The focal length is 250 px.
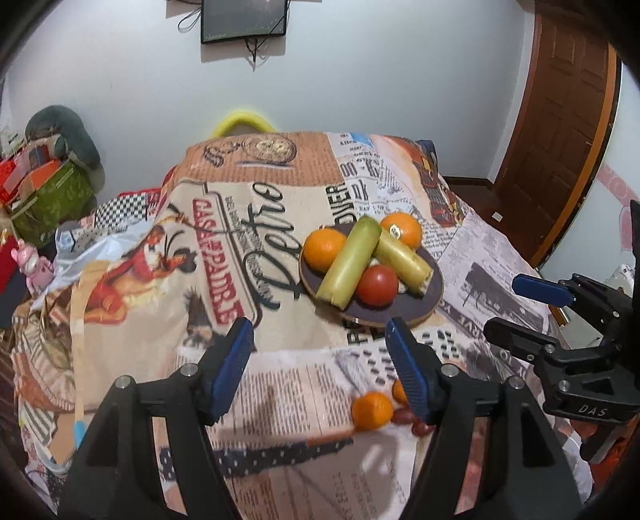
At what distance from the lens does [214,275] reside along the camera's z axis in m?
0.305

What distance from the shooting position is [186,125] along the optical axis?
1.009m

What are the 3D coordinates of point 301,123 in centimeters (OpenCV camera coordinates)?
(-10.8, -73.5, 120.3)

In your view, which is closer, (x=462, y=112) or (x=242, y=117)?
(x=242, y=117)

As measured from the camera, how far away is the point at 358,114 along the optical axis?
1234 mm

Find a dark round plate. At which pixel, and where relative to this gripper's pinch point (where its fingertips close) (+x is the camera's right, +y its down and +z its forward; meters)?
[430,294], offset (0.142, 0.012, 0.163)

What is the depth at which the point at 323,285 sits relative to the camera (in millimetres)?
247

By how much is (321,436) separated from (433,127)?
1.780 m

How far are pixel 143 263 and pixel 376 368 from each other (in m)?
0.307

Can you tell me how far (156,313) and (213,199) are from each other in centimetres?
24.6

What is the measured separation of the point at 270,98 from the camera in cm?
105.2

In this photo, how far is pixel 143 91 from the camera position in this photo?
77.1 cm

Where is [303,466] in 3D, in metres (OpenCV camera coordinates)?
(-0.015, 0.178, 0.153)

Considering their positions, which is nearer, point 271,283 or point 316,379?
point 316,379

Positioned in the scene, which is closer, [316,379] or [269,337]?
[316,379]

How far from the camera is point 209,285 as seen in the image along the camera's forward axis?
0.285 meters

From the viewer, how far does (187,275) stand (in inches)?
11.18

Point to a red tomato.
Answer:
(377, 285)

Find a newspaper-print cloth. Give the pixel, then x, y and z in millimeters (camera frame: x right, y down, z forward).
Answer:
[239, 248], at (-119, -14, 348)

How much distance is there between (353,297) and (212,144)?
0.468 metres
